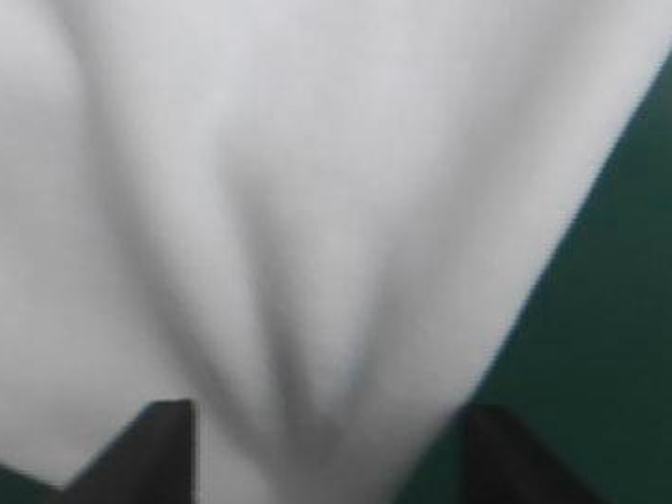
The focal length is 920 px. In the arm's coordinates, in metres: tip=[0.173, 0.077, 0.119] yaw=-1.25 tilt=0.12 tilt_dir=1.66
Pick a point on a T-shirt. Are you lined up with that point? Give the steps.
T-shirt: at (188, 102)
Spot straight below the gripper: (349, 347)
Gap right in the picture ≈ -0.027 m
Gap up in the picture ≈ 0.040 m
Picture right, in the arm's axes = (cos(yaw), sin(yaw)) = (cos(-1.25), sin(-1.25)) = (0.315, -0.949)
Picture up, in the arm's axes = (-sin(yaw), cos(yaw)) = (0.949, 0.315)
Move = gap right × picture right + gap up × picture up = -0.027 × (0.315, -0.949) + 0.040 × (0.949, 0.315) = (0.029, 0.038) m
New position = tip + move = (0.173, 0.077) + (0.029, 0.038) = (0.202, 0.115) m
Distance to move = √(0.029² + 0.038²) = 0.048 m
Lined up (within 0.02 m)? 0.048 ≥ 0.02, so no
